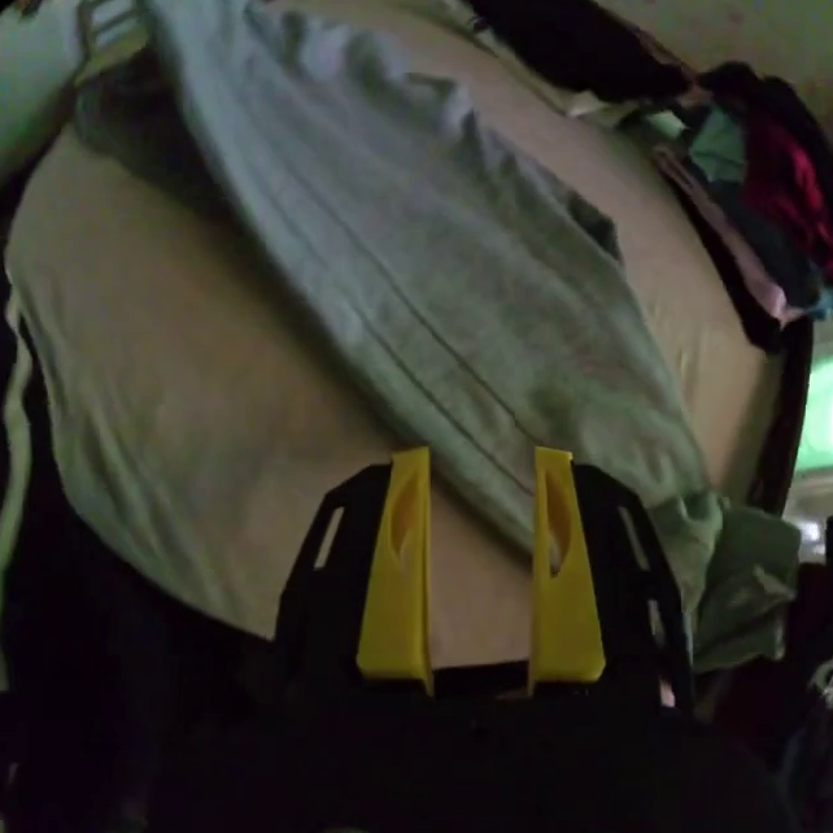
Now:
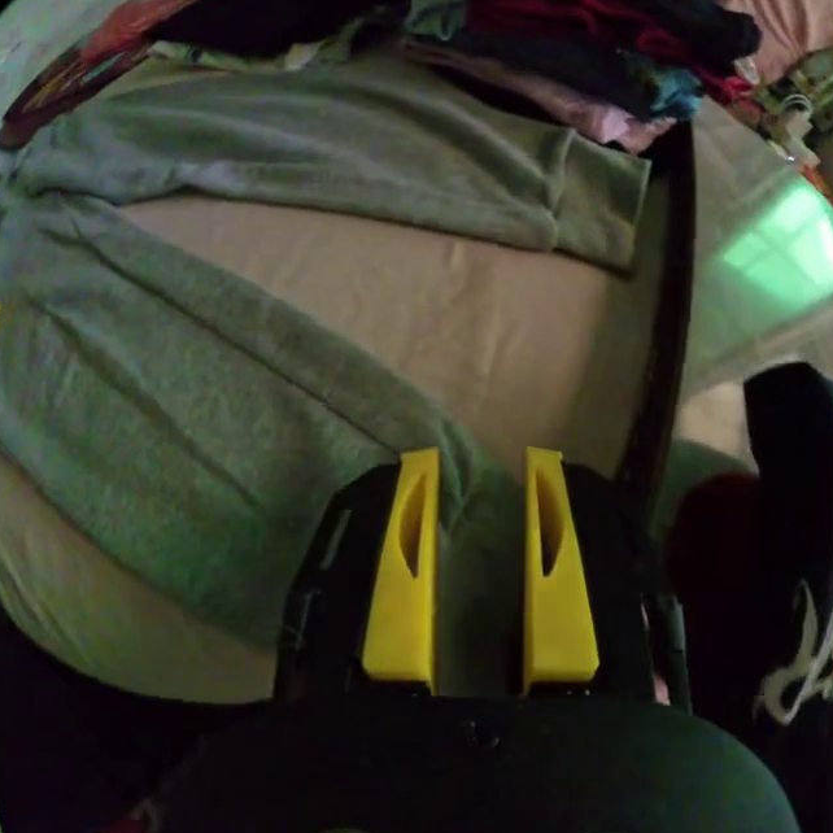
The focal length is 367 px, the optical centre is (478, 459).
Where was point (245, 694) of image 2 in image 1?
[461, 661]
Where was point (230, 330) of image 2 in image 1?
[543, 336]
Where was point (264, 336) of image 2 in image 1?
[570, 359]
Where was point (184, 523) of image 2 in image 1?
[463, 485]
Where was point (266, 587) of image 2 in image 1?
[523, 565]
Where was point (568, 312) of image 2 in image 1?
[726, 435]
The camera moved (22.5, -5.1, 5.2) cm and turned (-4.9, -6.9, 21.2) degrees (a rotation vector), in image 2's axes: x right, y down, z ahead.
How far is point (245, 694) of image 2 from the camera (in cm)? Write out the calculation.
Same point in image 1: (461, 661)
Lens distortion: too large to triangulate
Estimated depth ≈ 19.2 cm
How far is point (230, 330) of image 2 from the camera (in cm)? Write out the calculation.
Same point in image 1: (543, 336)
Lens distortion: too large to triangulate
Estimated depth ≈ 22.5 cm
